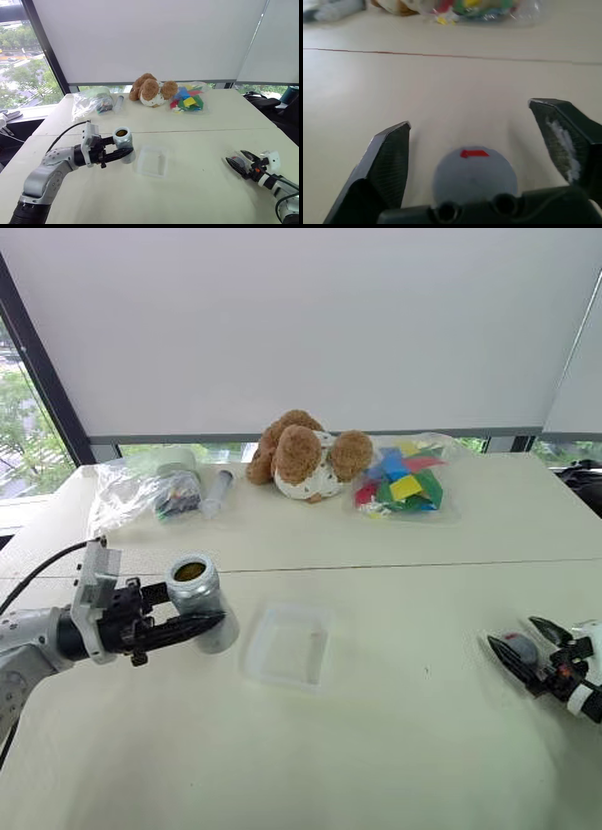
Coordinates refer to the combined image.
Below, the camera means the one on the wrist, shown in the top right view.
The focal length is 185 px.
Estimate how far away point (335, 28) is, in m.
0.323
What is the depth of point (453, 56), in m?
0.215
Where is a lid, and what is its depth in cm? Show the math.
Location: (475, 180)
Opposite edges: (433, 180), (511, 167)
Span in the image = √((511 − 433)² + (180 − 167)²) = 79 px
Real span ≈ 3.9 cm
Depth = focal length × real span ÷ span in the image = 185 × 3.9 ÷ 79 = 9.1 cm
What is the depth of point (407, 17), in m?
0.324
